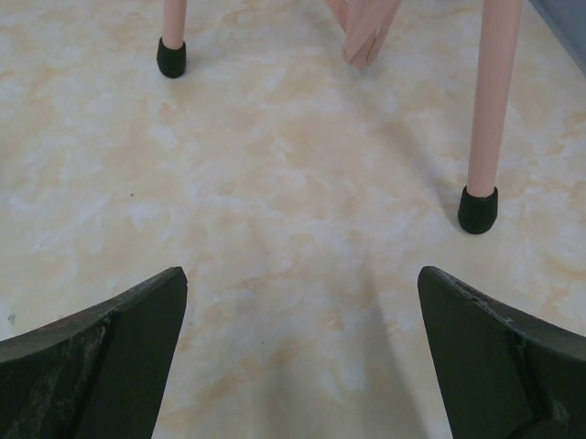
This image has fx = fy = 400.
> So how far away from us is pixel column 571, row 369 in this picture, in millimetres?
62
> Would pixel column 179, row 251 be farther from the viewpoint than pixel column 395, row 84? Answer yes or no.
no
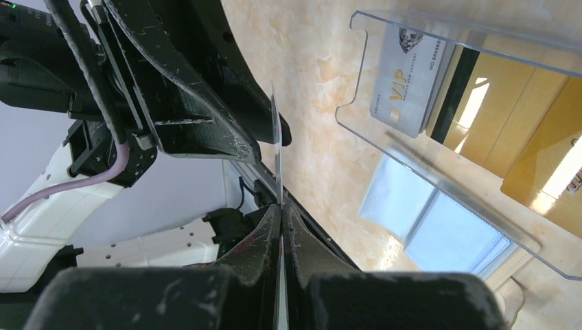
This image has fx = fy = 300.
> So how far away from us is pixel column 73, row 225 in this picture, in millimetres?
317
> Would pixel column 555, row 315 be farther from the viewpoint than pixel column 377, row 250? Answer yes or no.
no
